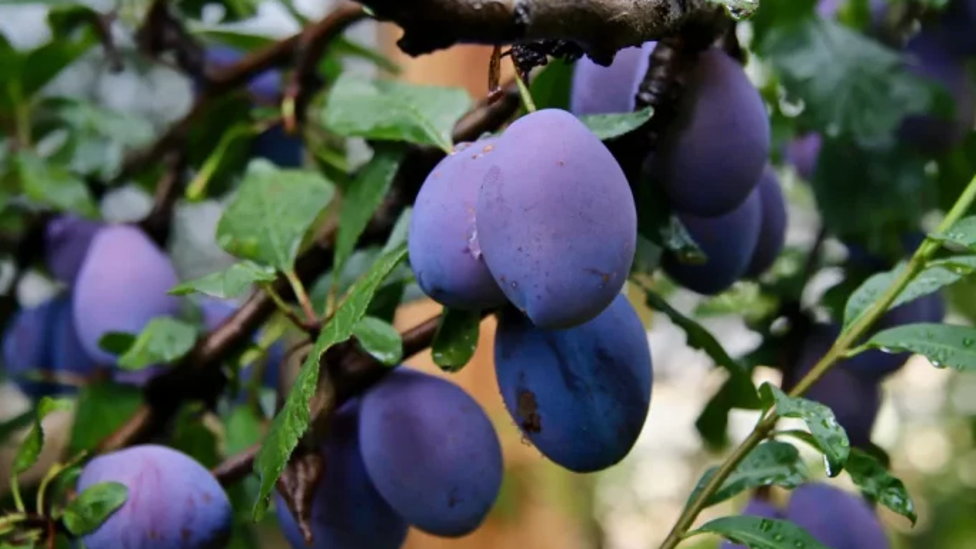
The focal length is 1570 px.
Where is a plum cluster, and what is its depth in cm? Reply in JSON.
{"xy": [543, 280], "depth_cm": 30.0}
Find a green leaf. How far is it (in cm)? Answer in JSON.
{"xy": [307, 378], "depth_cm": 32.9}
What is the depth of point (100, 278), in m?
0.486
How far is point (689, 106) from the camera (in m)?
0.363
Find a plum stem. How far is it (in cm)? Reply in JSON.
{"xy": [830, 355], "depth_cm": 37.9}
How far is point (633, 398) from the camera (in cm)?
34.9
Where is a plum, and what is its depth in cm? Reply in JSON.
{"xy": [556, 220], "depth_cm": 30.1}
